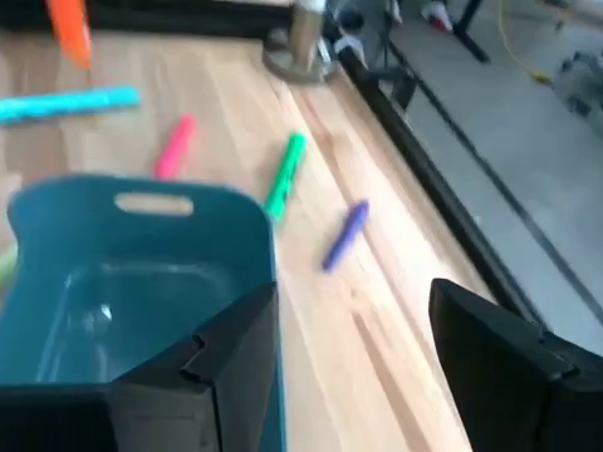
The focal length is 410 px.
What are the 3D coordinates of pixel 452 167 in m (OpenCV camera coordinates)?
(0.748, -0.288, 1.968)

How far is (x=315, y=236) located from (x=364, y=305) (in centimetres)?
7.6

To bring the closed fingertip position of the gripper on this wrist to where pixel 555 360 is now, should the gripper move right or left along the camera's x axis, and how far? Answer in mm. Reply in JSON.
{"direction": "right", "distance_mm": 24}

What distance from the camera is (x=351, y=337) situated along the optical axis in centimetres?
30.9

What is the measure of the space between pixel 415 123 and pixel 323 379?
6.730 ft

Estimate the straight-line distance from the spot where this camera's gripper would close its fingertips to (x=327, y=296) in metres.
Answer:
0.222

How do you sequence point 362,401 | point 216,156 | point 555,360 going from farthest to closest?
point 216,156
point 362,401
point 555,360

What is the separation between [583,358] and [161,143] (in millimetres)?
389

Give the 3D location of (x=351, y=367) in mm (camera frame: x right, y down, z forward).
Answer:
(37, 103, 294)

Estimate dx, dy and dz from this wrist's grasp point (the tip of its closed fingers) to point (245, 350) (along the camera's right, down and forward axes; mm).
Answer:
(-26, 4, -34)

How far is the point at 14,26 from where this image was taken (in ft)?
1.465

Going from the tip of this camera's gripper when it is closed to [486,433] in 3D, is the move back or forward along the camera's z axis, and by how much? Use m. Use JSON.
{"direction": "back", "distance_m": 0.033}

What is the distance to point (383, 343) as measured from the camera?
31.2 centimetres

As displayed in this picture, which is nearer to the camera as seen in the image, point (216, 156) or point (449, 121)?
point (216, 156)

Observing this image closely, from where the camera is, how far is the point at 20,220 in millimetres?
231

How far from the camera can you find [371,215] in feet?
1.295

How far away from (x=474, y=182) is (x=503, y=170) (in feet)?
0.866

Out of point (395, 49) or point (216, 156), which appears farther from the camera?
point (395, 49)

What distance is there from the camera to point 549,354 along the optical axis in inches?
2.48

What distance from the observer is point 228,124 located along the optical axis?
432 mm

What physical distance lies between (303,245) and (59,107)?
255 millimetres

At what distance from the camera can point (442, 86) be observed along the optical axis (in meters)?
2.491

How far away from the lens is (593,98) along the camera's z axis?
2.874 metres

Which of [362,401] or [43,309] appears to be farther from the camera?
[362,401]

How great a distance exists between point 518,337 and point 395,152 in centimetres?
41.7

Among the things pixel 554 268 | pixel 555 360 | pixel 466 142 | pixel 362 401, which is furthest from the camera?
pixel 466 142

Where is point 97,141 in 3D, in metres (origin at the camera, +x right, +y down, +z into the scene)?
(-0.185, -0.077, 0.376)
